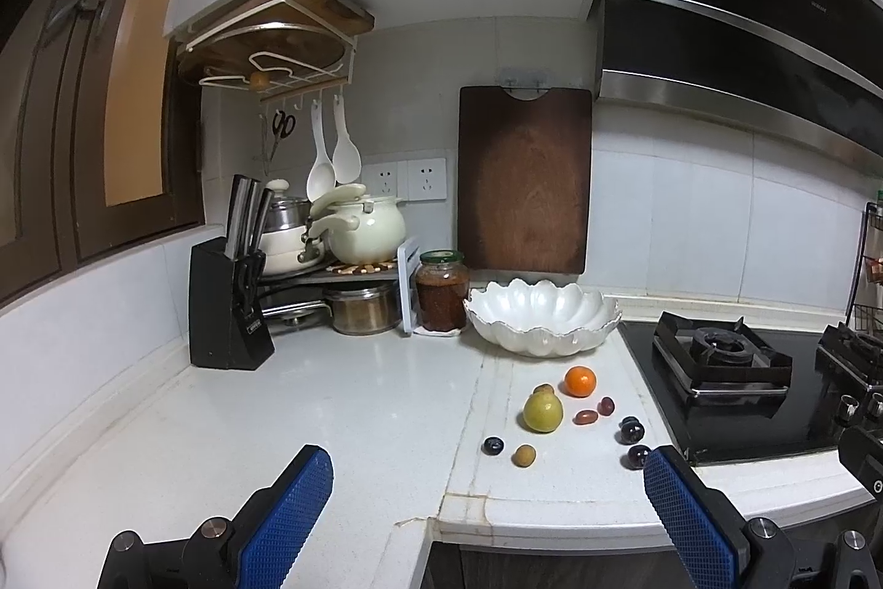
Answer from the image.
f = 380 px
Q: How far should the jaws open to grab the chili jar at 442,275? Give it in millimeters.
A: Something like 95 mm.
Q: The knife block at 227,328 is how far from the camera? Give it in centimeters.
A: I'd estimate 54.1 cm.
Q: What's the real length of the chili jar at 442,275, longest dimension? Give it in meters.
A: 0.154 m or so.
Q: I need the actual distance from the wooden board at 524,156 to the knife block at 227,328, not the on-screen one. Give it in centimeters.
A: Just about 64.6 cm.
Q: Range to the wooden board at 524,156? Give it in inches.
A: Its depth is about 27.3 in.
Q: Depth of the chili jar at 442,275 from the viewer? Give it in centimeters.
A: Approximately 68.3 cm.
